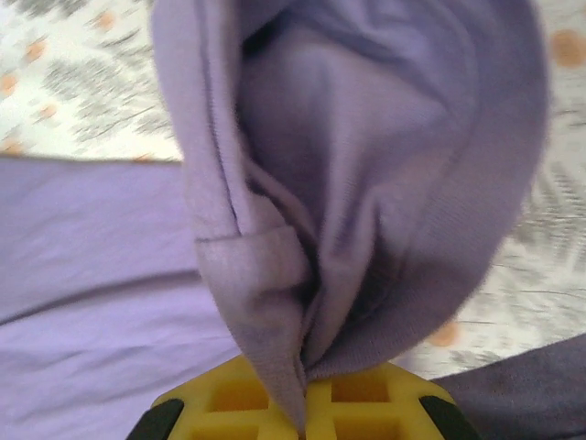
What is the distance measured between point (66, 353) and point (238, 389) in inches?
10.24

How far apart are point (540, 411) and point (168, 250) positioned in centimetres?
32.4

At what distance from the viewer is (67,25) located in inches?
11.85

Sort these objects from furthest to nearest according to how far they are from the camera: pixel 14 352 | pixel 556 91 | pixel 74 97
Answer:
pixel 556 91 → pixel 74 97 → pixel 14 352

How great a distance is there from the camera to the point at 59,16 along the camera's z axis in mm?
301

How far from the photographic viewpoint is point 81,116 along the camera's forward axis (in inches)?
11.50

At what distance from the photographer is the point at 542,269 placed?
303mm

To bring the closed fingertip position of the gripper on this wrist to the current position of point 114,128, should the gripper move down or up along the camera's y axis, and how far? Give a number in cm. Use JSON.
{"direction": "up", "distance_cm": 11.1}

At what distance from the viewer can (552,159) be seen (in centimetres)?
31.7

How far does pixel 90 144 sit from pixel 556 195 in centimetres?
40.1

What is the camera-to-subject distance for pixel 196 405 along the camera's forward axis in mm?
61

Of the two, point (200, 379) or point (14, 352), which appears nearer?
point (200, 379)

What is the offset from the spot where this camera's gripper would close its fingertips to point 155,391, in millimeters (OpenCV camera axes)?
(-106, 93, 171)

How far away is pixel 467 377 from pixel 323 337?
0.266m

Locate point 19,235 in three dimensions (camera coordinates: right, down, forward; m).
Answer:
(-0.214, 0.012, 0.274)

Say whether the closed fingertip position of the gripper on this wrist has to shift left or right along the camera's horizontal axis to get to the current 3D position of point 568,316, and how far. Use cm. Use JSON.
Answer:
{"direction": "right", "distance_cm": 23.0}

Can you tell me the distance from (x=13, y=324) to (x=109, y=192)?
0.392ft

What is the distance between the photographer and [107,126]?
29.3cm

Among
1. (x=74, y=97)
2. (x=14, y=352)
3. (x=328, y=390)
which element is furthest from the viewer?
(x=74, y=97)

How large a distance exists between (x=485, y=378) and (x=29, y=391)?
35.2 cm

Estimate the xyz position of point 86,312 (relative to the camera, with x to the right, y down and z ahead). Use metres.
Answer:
(-0.158, 0.070, 0.267)

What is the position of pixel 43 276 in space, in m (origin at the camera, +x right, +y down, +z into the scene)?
(-0.193, 0.043, 0.270)

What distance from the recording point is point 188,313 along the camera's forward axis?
10.66 inches

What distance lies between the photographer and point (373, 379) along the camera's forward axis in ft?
0.233

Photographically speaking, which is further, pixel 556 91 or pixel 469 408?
pixel 556 91

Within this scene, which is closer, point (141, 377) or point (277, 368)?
point (277, 368)

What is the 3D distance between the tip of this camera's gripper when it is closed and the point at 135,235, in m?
0.226
